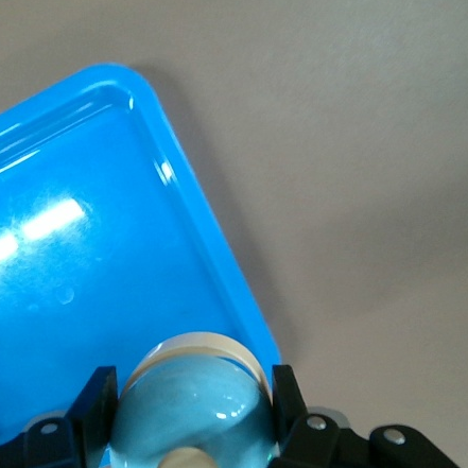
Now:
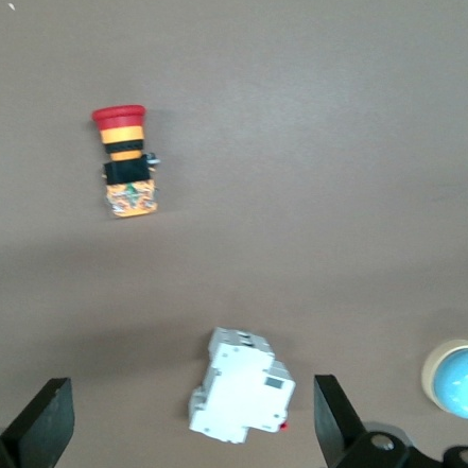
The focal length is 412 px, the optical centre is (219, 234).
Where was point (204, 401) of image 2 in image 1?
out of view
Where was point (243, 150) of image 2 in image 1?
out of view
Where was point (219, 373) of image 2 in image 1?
out of view
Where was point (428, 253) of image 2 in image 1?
out of view
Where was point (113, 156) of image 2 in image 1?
out of view
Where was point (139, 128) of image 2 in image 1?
out of view
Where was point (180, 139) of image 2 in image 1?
out of view
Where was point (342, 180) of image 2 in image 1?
out of view
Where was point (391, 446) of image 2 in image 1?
on the gripper
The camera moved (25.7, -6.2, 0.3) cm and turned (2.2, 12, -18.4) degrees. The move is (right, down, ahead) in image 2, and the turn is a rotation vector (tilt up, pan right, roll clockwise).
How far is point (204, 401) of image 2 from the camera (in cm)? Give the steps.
Same point in image 1: out of view, so can't triangulate
Depth by eye: about 31.3 cm
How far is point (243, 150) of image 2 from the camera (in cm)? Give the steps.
Same point in image 1: out of view, so can't triangulate
Depth by eye: about 32.2 cm
